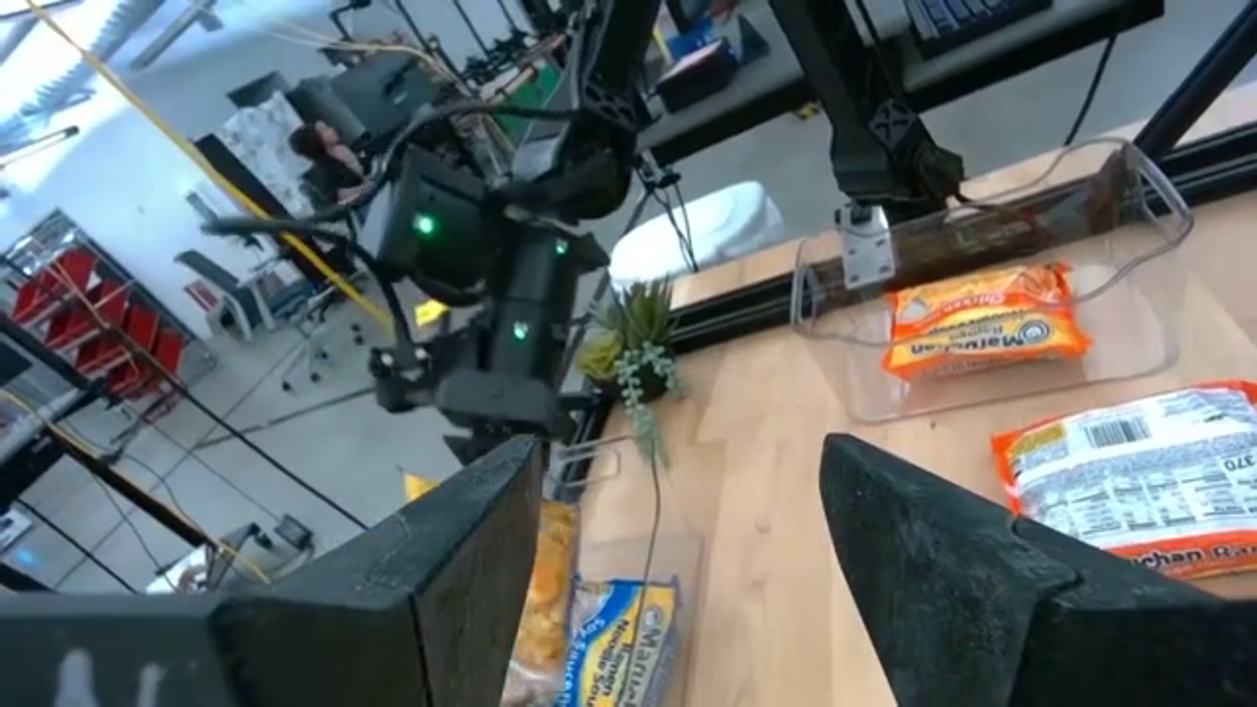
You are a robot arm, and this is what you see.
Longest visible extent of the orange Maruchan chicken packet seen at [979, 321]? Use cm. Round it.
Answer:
Approximately 14 centimetres.
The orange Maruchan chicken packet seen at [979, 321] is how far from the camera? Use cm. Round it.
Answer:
Approximately 45 centimetres.
